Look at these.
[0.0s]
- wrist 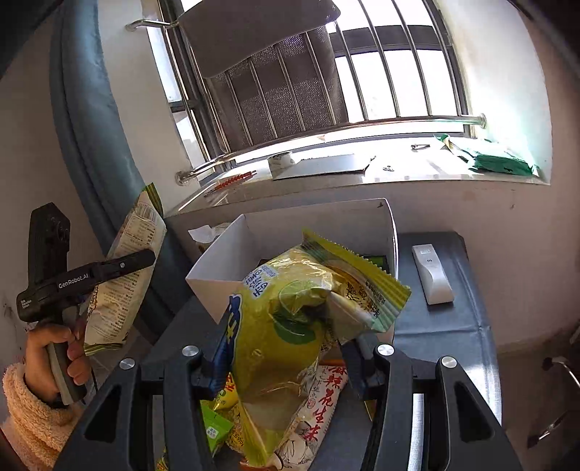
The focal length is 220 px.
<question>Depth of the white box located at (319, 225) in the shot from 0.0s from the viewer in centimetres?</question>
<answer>about 41.2 cm</answer>
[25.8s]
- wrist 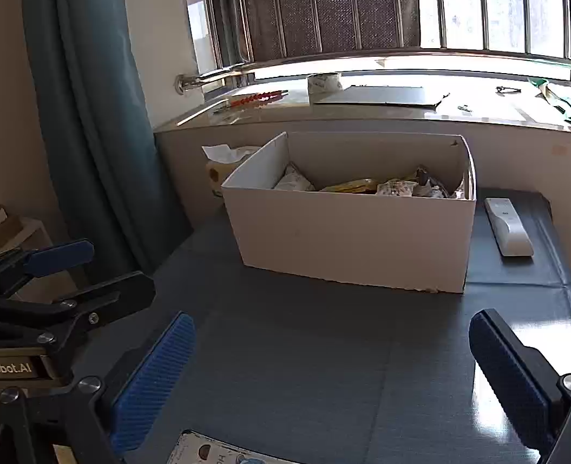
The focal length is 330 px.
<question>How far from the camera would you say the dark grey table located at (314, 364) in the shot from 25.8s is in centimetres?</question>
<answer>about 30.3 cm</answer>
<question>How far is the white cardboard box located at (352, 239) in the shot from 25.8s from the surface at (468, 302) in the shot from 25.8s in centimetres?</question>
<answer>about 14.9 cm</answer>
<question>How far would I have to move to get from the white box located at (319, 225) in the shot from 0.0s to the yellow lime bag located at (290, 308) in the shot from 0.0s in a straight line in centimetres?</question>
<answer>about 33.9 cm</answer>
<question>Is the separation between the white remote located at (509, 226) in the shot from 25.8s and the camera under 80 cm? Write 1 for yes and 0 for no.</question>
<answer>1</answer>
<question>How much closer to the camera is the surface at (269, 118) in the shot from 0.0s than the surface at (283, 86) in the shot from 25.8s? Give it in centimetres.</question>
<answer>21.1 cm</answer>
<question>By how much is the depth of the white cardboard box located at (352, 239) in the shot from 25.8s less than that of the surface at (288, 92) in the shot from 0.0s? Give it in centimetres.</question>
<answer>37.1 cm</answer>
